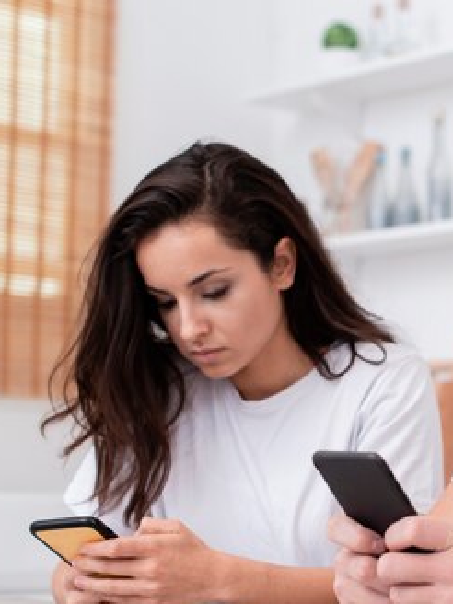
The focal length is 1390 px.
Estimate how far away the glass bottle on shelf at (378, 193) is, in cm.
393.9
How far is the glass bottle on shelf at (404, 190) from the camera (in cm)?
384.0
